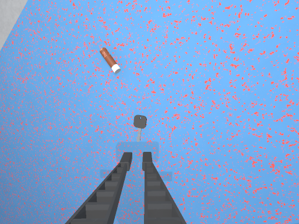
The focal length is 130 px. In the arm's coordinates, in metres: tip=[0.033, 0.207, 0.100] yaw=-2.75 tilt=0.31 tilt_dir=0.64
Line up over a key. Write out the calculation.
Key: at (139, 124)
Where the gripper would land: (156, 131)
Error right in the image: about -0.034 m
Error up in the image: about 0.012 m
Image right, in the arm's axes = (cos(yaw), sin(yaw)) = (cos(-2.75), sin(-2.75)) = (-0.924, -0.382)
Image up, in the arm's axes = (-sin(yaw), cos(yaw)) = (0.382, -0.924)
Move = error right * image right + error up * image up = -0.034 * (-0.924, -0.382) + 0.012 * (0.382, -0.924) = (0.036, 0.002) m
Goal = tip + move = (0.033, 0.207) + (0.036, 0.002) = (0.069, 0.209) m
Length of the move = sqrt(0.036^2 + 0.002^2) = 0.036 m
Lined up before the move (within 0.02 m)? 0.036 >= 0.02, so no
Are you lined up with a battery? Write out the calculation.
Battery: at (109, 60)
Where the gripper would land: (156, 131)
Error right in the image: about -0.087 m
Error up in the image: about 0.134 m
Image right, in the arm's axes = (cos(yaw), sin(yaw)) = (cos(-2.75), sin(-2.75)) = (-0.924, -0.382)
Image up, in the arm's axes = (-sin(yaw), cos(yaw)) = (0.382, -0.924)
Move = error right * image right + error up * image up = -0.087 * (-0.924, -0.382) + 0.134 * (0.382, -0.924) = (0.132, -0.091) m
Goal = tip + move = (0.033, 0.207) + (0.132, -0.091) = (0.165, 0.116) m
Length of the move = sqrt(0.132^2 + (-0.091)^2) = 0.160 m
Lined up (within 0.02 m)? 0.160 >= 0.02, so no
